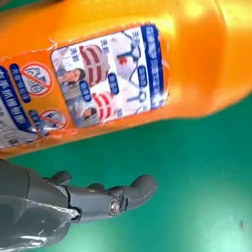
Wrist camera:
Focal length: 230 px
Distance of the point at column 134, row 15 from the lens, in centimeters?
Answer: Its depth is about 10.7 cm.
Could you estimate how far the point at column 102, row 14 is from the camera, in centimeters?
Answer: It's roughly 10.6 cm from the lens.
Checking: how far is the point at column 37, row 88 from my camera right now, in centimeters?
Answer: That's 10.7 cm.
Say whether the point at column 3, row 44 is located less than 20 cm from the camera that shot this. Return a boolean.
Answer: True
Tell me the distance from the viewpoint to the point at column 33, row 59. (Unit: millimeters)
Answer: Estimated at 101 mm.
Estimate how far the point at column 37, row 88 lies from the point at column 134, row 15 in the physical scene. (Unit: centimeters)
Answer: 5.8 cm
